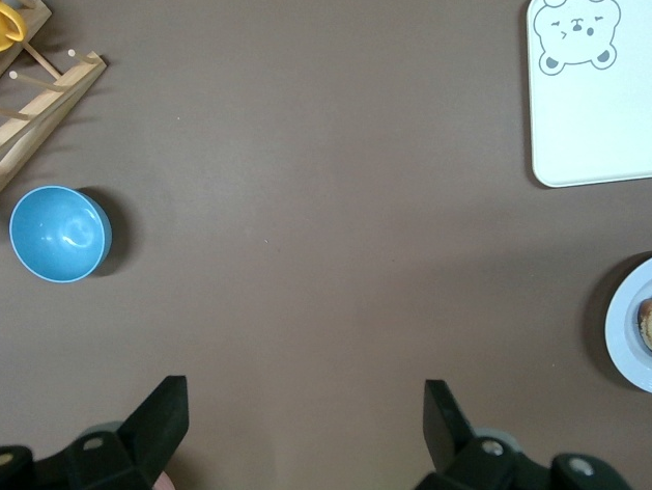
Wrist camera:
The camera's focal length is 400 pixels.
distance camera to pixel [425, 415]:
14.8 cm
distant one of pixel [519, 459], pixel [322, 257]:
pixel [322, 257]
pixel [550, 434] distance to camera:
61.7 cm
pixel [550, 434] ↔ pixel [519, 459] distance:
64.6 cm
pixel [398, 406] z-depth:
62.0 cm
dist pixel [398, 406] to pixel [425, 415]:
51.3 cm
